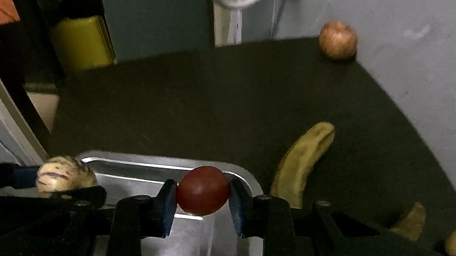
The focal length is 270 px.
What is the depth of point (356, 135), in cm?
29.8
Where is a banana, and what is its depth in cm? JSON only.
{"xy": [295, 166], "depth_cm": 23.7}
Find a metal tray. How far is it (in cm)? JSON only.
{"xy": [210, 236], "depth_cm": 22.7}
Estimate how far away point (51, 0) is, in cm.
122.7
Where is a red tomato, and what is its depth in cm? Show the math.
Position in the image: (204, 189)
Edge pixels: (181, 207), (223, 175)
Apparent size = √((223 − 181)² + (207 − 175)²) = 53 px
True size ≈ 2.8 cm
Distance from the camera = focal length × true size / apparent size = 270 × 2.8 / 53 = 14.3 cm
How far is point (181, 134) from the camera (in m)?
0.311
